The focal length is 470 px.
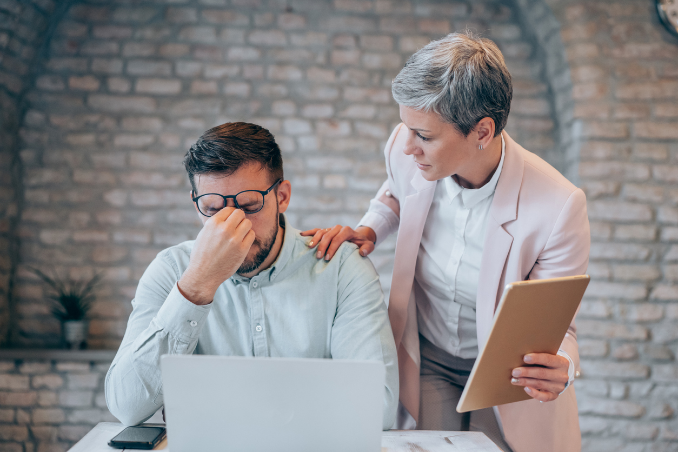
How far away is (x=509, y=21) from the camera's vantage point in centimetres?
287

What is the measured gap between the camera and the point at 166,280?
133 centimetres

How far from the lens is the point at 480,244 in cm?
142

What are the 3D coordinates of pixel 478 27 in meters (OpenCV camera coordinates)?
(0.85, -1.21, 2.87)

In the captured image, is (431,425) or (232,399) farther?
(431,425)

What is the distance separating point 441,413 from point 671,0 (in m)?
2.47

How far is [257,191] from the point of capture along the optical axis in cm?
128

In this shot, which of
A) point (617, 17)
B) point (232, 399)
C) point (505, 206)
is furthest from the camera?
point (617, 17)

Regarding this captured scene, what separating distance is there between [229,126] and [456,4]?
2086 mm

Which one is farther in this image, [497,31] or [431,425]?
[497,31]

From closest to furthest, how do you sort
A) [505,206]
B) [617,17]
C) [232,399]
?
[232,399] → [505,206] → [617,17]

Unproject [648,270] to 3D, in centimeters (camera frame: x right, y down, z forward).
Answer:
(168, 24, 256)

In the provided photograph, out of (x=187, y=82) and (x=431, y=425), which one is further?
(x=187, y=82)

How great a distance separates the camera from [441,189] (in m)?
1.50

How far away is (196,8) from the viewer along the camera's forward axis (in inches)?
110

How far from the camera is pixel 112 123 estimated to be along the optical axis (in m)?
2.80

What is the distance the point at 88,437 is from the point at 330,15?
252cm

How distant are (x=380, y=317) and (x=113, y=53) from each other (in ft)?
7.96

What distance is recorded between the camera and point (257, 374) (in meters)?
0.77

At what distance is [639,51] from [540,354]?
2.20m

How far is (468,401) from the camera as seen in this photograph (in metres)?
1.06

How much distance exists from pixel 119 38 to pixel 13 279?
1564mm

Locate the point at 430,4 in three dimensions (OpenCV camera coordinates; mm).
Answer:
(547, -1329, 2832)
